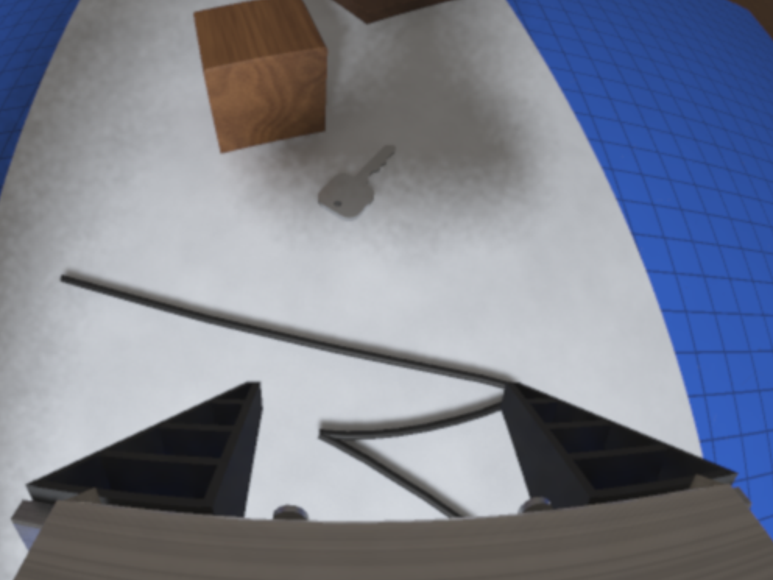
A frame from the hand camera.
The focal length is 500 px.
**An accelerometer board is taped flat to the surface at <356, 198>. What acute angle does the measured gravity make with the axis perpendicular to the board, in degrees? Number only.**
0

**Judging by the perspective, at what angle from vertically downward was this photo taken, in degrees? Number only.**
28

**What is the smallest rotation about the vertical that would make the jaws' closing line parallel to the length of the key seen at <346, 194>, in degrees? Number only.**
55

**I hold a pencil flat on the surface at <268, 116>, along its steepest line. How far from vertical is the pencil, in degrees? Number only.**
0

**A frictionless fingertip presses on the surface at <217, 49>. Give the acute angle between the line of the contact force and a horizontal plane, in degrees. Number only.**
90

